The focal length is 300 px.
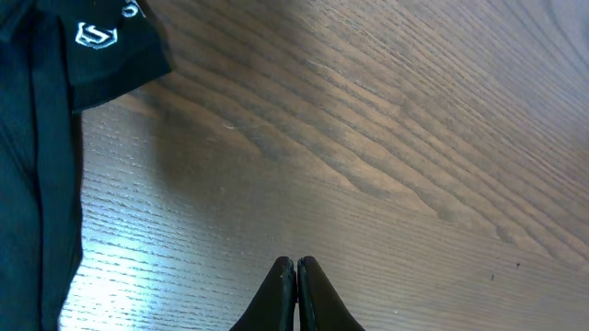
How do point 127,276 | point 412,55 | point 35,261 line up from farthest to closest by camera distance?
point 412,55
point 127,276
point 35,261

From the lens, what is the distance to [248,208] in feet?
0.615

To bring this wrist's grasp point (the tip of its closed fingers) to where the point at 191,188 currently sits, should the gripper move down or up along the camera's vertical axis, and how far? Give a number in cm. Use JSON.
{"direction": "up", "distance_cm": 2.1}

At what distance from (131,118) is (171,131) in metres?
0.021

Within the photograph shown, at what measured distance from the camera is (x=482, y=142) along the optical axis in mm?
267

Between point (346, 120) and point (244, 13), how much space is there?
0.095 metres

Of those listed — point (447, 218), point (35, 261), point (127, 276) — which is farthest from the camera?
point (447, 218)

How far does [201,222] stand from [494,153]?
0.262 meters

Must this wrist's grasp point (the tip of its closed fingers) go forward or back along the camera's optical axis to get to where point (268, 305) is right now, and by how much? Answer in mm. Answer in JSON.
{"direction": "back", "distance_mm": 32}

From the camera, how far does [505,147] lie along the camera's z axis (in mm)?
280

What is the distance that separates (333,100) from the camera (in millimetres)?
205

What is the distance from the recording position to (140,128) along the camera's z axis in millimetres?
161

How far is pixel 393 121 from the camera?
226mm

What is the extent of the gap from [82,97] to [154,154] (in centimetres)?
4.2

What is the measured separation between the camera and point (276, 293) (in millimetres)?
69

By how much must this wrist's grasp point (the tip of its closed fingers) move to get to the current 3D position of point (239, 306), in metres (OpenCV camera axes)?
(-0.035, 0.056, 0.094)

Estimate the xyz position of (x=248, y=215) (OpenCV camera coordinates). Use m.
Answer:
(-0.031, 0.031, 0.187)

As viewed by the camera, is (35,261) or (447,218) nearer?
(35,261)

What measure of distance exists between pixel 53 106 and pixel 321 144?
0.477 ft

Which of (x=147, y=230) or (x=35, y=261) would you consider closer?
(x=35, y=261)

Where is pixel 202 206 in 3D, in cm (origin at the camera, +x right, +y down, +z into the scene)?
(-5.5, 2.4, 17.6)

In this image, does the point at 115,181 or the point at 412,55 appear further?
the point at 412,55

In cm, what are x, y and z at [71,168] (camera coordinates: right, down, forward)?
(-10.8, 0.1, 14.2)

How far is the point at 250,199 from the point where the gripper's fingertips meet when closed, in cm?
9.7

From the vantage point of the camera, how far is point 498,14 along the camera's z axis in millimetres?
264

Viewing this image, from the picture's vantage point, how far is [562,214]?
326mm

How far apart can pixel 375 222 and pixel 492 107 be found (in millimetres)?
158
